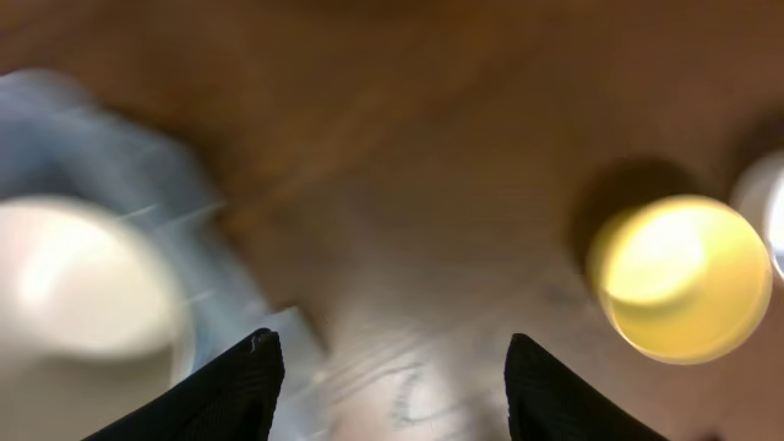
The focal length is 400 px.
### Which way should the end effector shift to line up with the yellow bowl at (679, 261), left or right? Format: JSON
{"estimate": "right"}

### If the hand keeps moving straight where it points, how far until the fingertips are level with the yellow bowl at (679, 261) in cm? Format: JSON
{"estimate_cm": 21.5}

